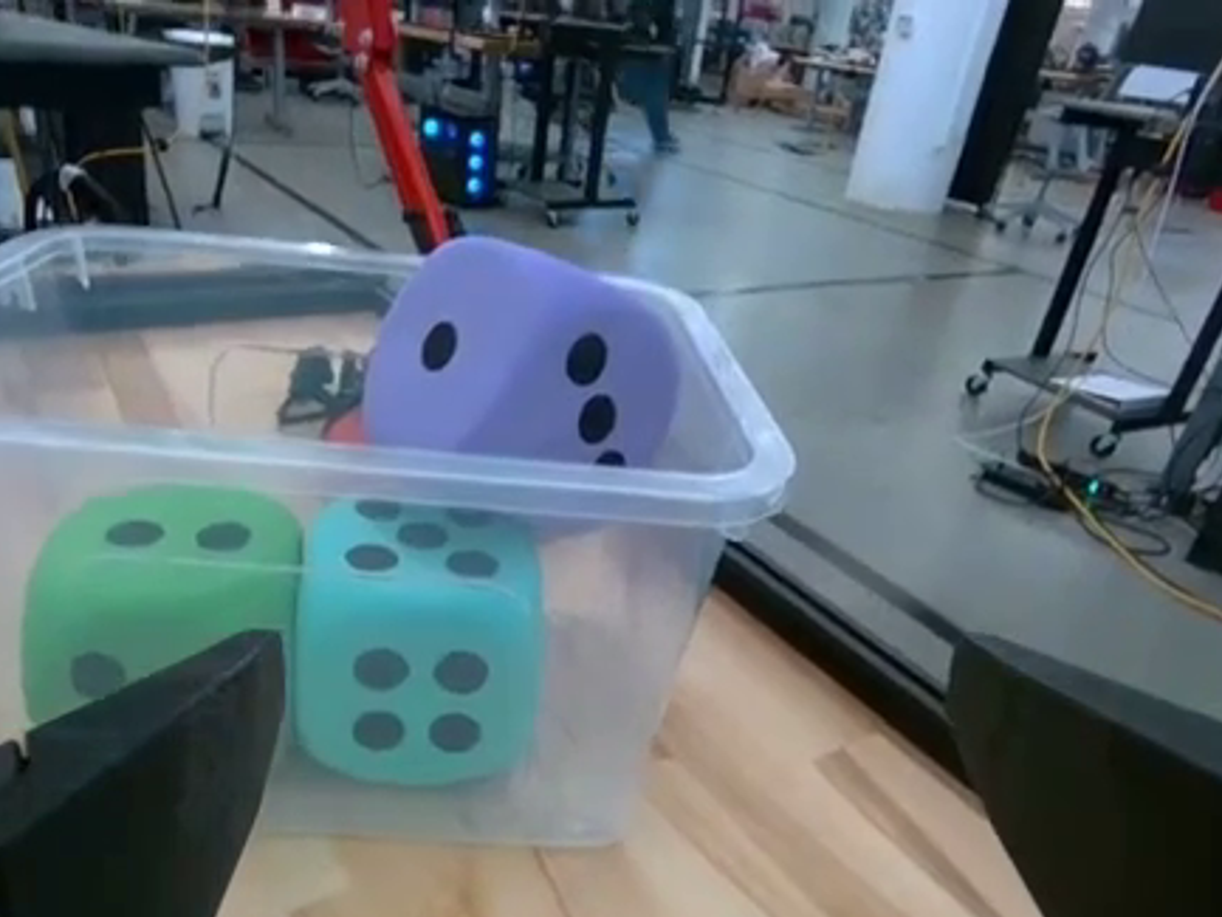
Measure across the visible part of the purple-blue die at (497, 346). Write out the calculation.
Physical size: about 10.4 cm
Opposite edges: (379, 336), (680, 363)
Size in pixels = sqrt((680 - 379)^2 + (363 - 336)^2) = 302 px
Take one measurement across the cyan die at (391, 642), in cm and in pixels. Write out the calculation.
Physical size: about 6.7 cm
Opposite edges: (298, 633), (543, 657)
Size in pixels = sqrt((543 - 298)^2 + (657 - 633)^2) = 246 px
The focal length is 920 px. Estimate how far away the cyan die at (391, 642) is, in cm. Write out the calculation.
Depth = focal length * physical size / size in pixels = 920 * 6.7 / 246 = 25.1 cm
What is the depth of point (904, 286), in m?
4.661
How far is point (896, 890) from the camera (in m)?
0.309
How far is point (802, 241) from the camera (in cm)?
507.0
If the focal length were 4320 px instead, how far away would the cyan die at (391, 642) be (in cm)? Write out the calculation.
Depth = focal length * physical size / size in pixels = 4320 * 6.7 / 246 = 117.7 cm
